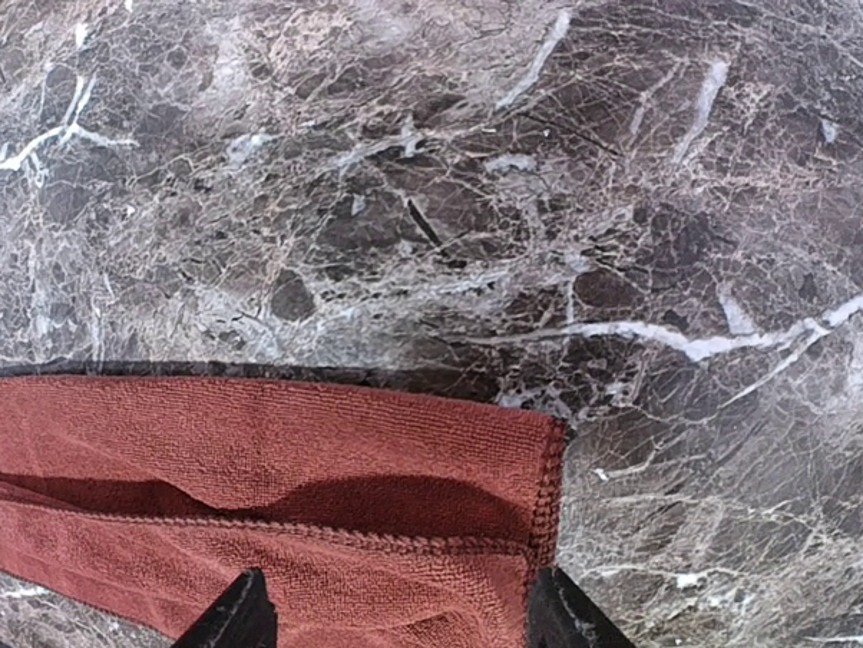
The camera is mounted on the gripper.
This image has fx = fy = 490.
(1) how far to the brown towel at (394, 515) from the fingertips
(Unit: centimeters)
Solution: 6 cm
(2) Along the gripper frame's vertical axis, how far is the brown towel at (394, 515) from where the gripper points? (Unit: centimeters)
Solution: down 3 cm
